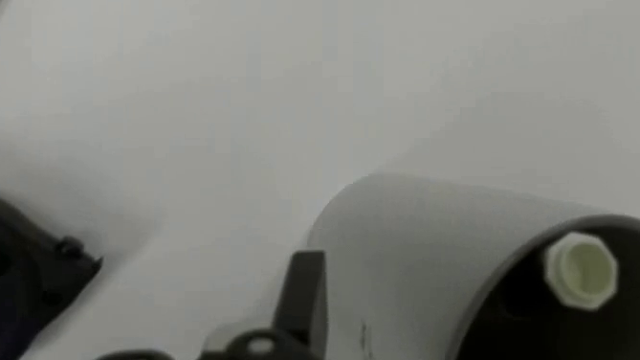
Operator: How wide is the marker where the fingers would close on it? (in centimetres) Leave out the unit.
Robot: 1.6
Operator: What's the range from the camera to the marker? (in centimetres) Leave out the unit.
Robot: 15.2
